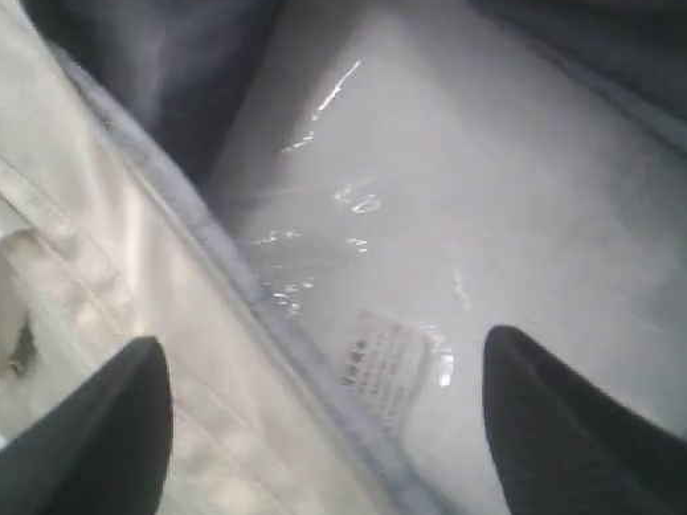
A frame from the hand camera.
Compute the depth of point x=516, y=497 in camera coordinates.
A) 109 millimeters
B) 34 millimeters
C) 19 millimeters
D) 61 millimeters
A) 109 millimeters
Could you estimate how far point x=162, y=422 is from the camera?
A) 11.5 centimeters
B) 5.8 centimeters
A) 11.5 centimeters
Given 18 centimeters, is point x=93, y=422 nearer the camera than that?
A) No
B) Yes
B) Yes
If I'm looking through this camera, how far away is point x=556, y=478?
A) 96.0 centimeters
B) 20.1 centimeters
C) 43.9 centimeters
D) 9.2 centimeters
D) 9.2 centimeters
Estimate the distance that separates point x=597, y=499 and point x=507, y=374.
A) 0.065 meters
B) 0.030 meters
B) 0.030 meters
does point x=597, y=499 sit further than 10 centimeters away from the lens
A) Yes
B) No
B) No
